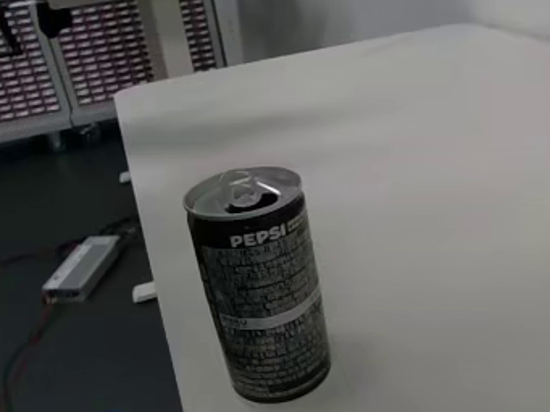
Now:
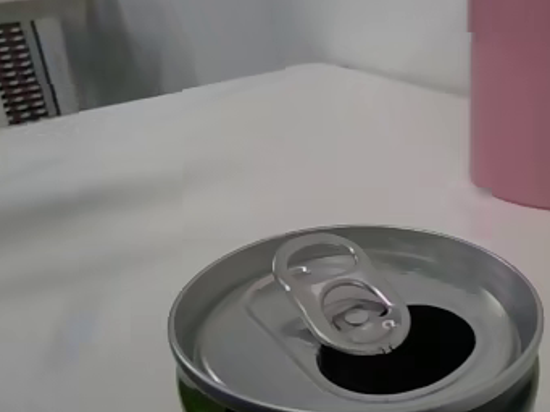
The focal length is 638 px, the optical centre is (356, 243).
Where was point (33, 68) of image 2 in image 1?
[207, 29]
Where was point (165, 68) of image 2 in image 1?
[328, 27]
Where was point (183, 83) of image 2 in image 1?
[342, 42]
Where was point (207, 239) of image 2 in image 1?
[367, 151]
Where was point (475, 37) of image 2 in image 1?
out of view
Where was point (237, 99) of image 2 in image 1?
[394, 52]
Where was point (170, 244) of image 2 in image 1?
[339, 153]
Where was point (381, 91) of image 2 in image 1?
[520, 48]
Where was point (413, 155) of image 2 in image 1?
[539, 100]
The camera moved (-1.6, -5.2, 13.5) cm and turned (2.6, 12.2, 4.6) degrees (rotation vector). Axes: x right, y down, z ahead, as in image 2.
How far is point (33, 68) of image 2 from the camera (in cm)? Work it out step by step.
Same point in image 1: (207, 29)
Lens distortion: small
With the camera's turn undone = (207, 29) rotated by (-2.6, -12.2, -4.6) degrees = (40, 64)
Disparity in x = 40 - 33 = 7 px, too small to triangulate
Depth ≈ 306.4 cm
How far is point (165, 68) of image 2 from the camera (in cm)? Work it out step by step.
Same point in image 1: (328, 27)
Lens distortion: small
With the camera's turn undone = (328, 27) rotated by (-2.6, -12.2, -4.6) degrees = (173, 60)
Disparity in x = 173 - 165 = 8 px, too small to triangulate
Depth ≈ 163.9 cm
